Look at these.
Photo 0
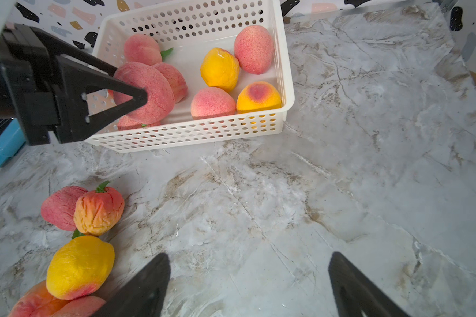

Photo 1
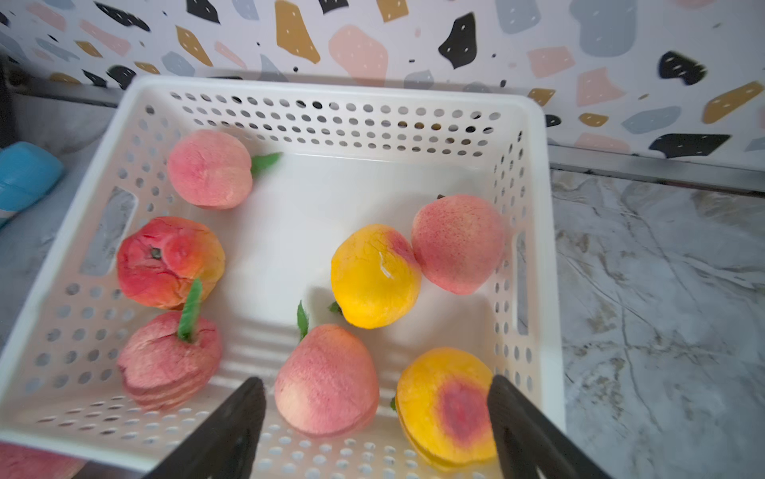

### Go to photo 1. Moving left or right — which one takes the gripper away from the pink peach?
Right.

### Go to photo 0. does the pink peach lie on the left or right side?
Left.

